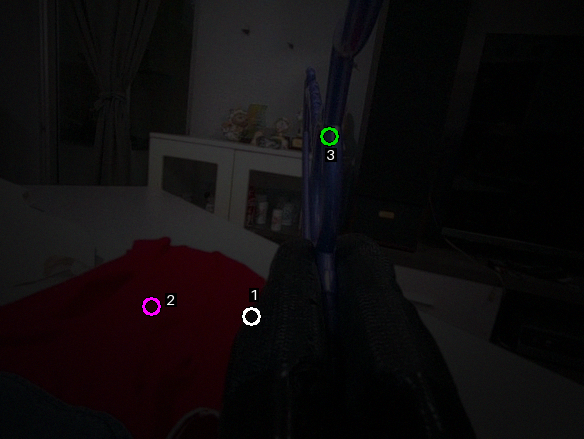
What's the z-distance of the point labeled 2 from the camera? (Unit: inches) 16.6
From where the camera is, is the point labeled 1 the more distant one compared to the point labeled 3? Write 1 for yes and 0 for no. 0
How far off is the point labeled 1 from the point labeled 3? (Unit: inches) 1.8
